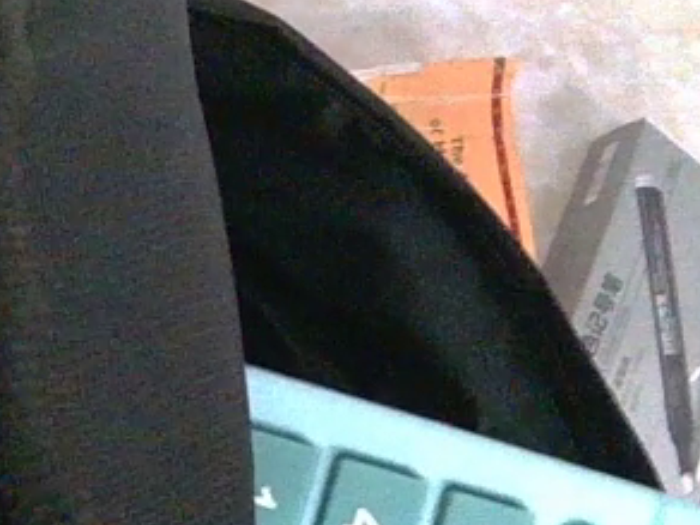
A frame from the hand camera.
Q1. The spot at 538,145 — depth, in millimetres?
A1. 423 mm

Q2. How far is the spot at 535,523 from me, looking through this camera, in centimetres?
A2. 14.3 cm

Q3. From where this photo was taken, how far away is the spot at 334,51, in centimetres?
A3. 38.1 cm

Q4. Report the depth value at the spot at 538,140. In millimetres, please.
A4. 424 mm

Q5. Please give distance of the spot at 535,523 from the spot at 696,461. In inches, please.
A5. 10.3 in

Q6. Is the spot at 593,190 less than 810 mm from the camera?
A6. yes

